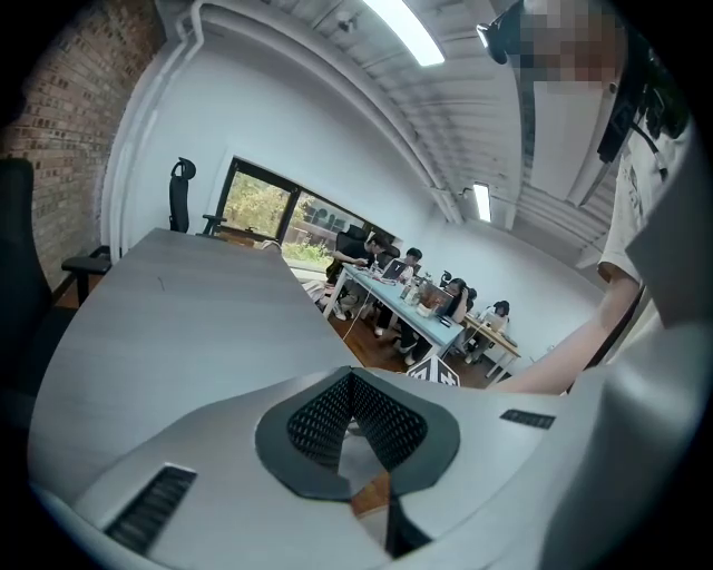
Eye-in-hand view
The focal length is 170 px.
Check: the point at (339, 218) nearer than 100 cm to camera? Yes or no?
No.
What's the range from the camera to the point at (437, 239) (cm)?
Estimated at 382.6 cm.
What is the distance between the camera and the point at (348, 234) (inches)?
Somewhere near 82.5 in.
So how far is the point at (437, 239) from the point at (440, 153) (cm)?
Best guess: 206.0 cm.
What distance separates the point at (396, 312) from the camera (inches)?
48.8 in, roughly.
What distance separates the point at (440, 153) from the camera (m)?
The depth is 2.219 m.
